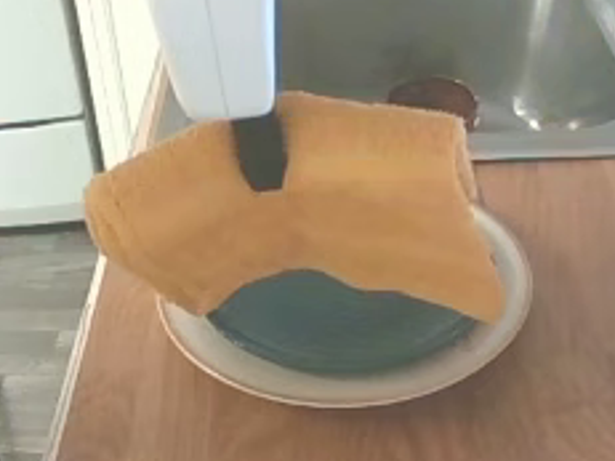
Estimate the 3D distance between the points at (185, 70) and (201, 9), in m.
0.026
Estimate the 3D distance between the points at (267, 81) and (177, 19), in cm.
4.2
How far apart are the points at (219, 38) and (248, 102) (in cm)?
3.0
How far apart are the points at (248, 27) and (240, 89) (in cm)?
2.6
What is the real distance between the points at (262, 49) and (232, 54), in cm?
1.1
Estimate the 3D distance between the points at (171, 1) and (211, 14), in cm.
1.6
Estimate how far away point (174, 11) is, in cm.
38.9
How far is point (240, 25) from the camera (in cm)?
38.9
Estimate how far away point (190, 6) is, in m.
0.388
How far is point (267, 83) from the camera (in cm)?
40.1
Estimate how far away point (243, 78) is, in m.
0.399
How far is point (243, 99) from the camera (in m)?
0.404
